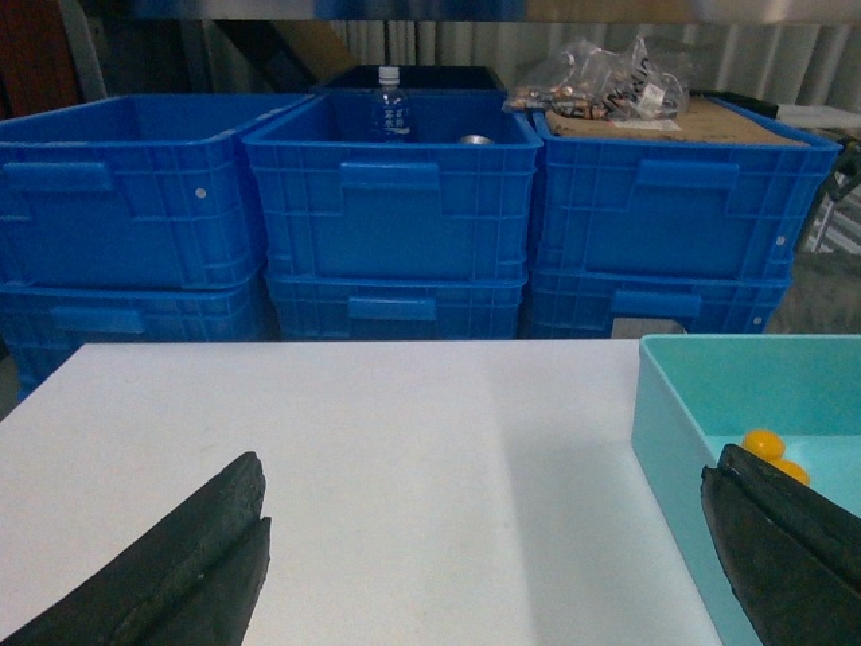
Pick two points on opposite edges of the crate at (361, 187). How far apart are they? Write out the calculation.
Actual span ≈ 29.2 cm
Edges: (260, 187), (530, 187)
Span in pixels = 530 - 260 = 270 px
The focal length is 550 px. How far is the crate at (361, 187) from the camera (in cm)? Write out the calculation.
Distance = focal length · actual span / span in pixels = 550 · 29.2 / 270 = 59.5 cm
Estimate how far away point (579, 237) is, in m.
0.648
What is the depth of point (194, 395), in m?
0.533
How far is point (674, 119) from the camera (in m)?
0.779
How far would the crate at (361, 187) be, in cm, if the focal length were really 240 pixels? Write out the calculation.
Distance = focal length · actual span / span in pixels = 240 · 29.2 / 270 = 26.0 cm
